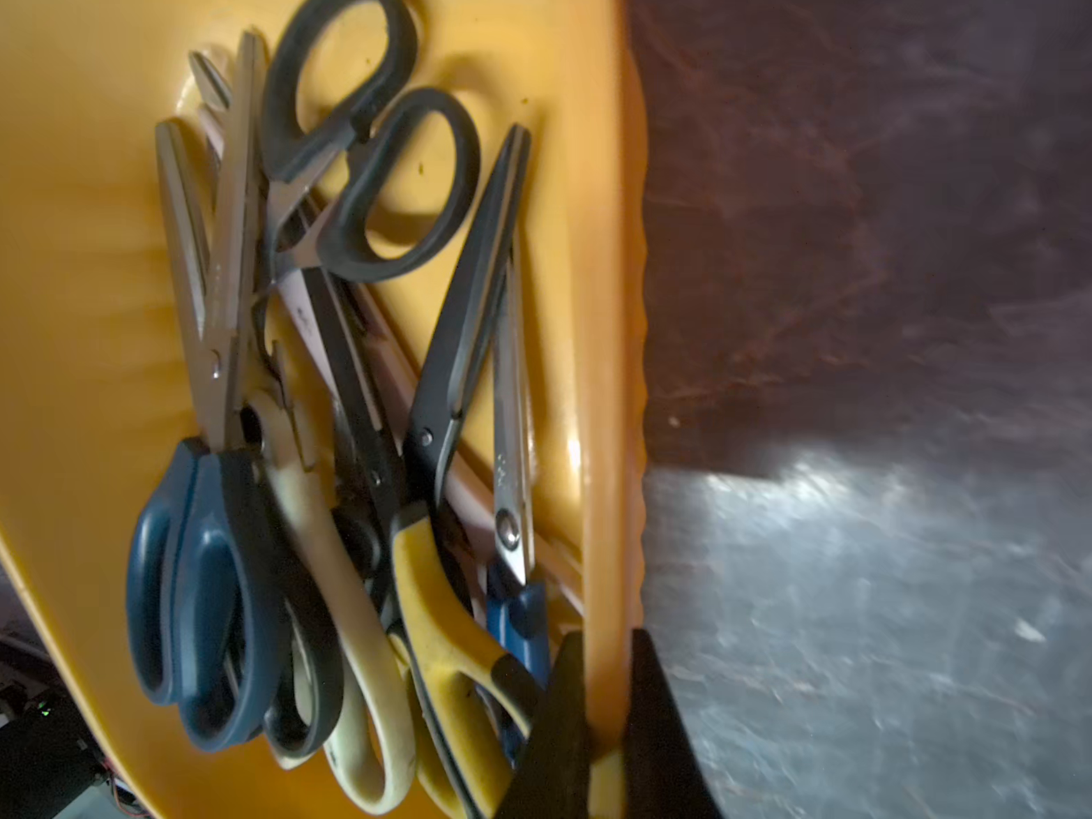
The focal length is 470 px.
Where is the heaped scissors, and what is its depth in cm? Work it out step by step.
Position in the image: (219, 596)
Endpoints: (166, 122), (246, 740)
Span in the image = √((246 − 166)² + (740 − 122)²) = 623 px
Actual span ≈ 15.8 cm
Distance from the camera = focal length × actual span / span in the image = 470 × 15.8 / 623 = 11.9 cm
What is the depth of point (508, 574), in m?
0.126
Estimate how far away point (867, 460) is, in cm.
11.1
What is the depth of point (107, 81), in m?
0.125
